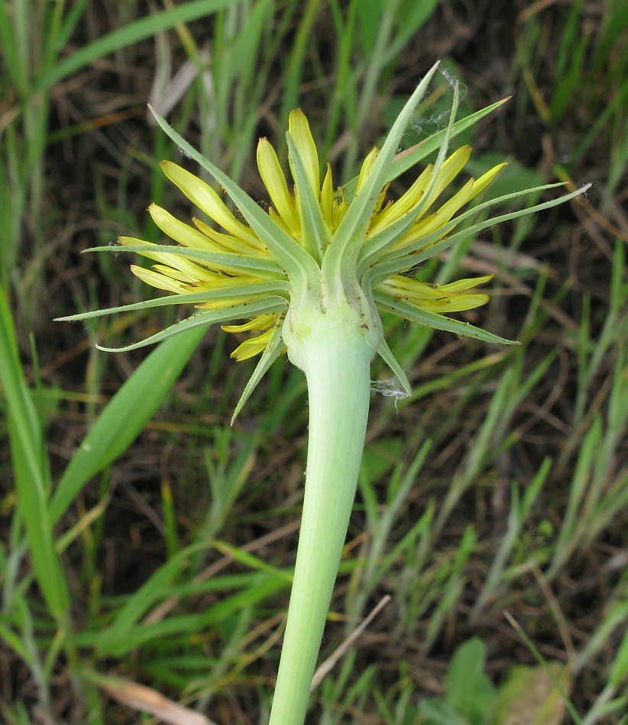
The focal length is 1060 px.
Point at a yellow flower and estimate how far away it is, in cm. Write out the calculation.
Position in the image: (319, 247)
Opposite edges: (71, 316), (583, 190)
Size in pixels = √((583 − 71)² + (316 − 190)²) = 527 px
Physical size ≈ 7.3 cm
Distance = focal length × physical size ÷ size in pixels = 1060 × 7.3 ÷ 527 = 14.7 cm
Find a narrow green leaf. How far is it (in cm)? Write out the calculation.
Position in the image: (187, 298)
Opposite edges: (56, 319), (286, 285)
Size in pixels = √((286 − 56)² + (319 − 285)²) = 232 px
Physical size ≈ 3.1 cm
Distance = focal length × physical size ÷ size in pixels = 1060 × 3.1 ÷ 232 = 14.2 cm
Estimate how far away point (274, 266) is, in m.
0.148
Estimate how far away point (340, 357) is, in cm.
14.1
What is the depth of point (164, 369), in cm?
19.0
